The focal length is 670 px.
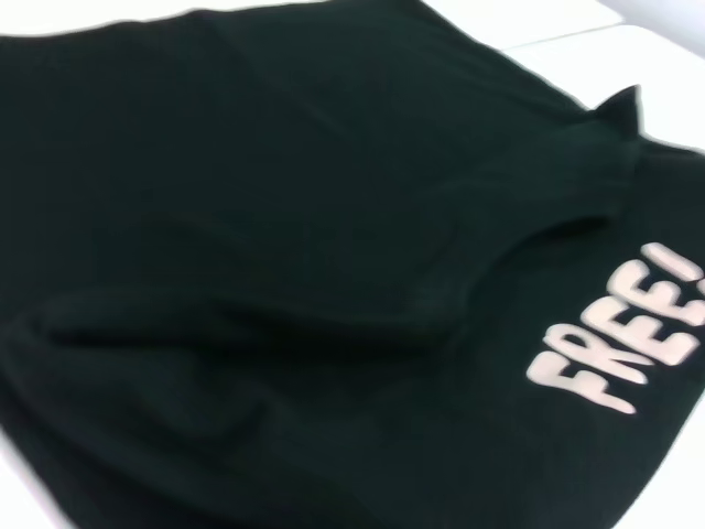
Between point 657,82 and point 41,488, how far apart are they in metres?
0.70

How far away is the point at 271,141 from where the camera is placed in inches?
16.26

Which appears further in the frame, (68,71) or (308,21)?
(308,21)

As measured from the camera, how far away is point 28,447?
0.23m

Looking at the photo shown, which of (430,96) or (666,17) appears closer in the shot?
(430,96)

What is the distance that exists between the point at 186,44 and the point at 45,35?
0.09m

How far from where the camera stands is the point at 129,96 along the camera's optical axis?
40.9 cm

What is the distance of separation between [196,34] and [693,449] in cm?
40.6

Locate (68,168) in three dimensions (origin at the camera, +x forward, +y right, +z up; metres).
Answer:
(0.347, -0.142, 0.051)

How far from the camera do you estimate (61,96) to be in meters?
0.39

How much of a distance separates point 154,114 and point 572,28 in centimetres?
55.2

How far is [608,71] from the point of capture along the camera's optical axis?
2.270ft

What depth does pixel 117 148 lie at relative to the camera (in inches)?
14.53

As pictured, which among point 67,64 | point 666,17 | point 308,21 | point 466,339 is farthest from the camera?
point 666,17

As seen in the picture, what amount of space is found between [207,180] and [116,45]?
5.77 inches

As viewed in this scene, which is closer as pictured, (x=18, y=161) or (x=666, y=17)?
(x=18, y=161)

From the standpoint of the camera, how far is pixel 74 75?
41.0cm

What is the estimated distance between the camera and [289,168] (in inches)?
15.66

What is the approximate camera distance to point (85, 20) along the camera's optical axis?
468mm

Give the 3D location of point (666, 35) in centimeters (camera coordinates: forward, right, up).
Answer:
(82.5, 39.2, 28.4)

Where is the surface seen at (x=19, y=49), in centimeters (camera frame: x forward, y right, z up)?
(41.7, -20.0, 13.5)

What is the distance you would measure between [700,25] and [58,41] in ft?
2.35

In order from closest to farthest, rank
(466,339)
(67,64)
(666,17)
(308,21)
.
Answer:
(466,339), (67,64), (308,21), (666,17)
